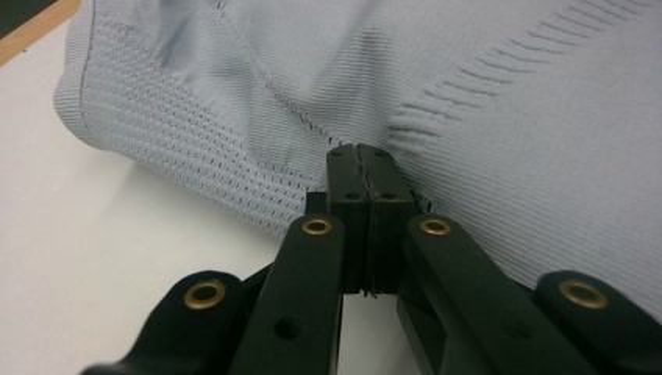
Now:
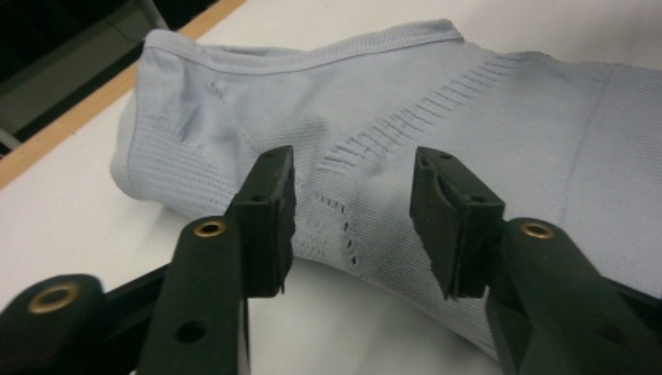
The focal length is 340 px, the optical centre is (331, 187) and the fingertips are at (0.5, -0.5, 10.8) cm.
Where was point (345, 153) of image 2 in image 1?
[420, 113]
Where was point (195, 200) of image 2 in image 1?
[187, 160]
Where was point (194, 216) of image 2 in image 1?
[184, 183]
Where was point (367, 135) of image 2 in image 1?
[452, 82]
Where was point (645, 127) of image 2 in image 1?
out of view
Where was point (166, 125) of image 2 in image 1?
[138, 40]
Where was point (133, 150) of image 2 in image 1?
[88, 75]
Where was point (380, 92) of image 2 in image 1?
[471, 12]
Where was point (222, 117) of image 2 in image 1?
[222, 39]
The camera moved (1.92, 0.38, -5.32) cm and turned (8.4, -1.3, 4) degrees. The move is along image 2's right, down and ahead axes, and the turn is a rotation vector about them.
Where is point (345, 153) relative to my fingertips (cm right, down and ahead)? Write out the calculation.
Same point in image 1: (420, 113)
Lens distortion: small
Without the rotation = (420, 113) rotated by (-8.4, 1.3, -4) degrees = (423, 157)
Disparity in x = 423 - 345 = 78 px
Pixels from centre = 423 - 331 = 92 px
Depth = (focal length * move right - pixels from centre * move ahead) / disparity = (340 * 1.92 - 92 * (-5.32)) / 78 = (652.8 - (-489.44)) / 78 = 1142.24 / 78 = 14.6 cm
Right of the camera = (x - centre x) * depth / focal length = (345 - 331) * 14.6 / 340 = 0.6 cm
Down from the camera = (y - centre y) * depth / focal length = (153 - 187) * 14.6 / 340 = -1.5 cm
From the fingertips = (right, down, depth) - fingertips = (0.6, -1.5, 14.6) - (0.5, -0.5, 10.8) = (0.1, -1.0, 3.8) cm
Is that point where the fingertips would close? no
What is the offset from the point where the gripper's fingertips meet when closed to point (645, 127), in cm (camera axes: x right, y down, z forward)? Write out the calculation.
Same point in image 1: out of view, so can't triangulate
Depth by eye: about 14.9 cm
Right of the camera: about 13.9 cm
Down from the camera: about -2.7 cm
From the fingertips = (right, down, depth) - fingertips = (13.9, -2.7, 14.9) - (0.5, -0.5, 10.8) = (13.4, -2.2, 4.1) cm
Is that point where the fingertips would close? no
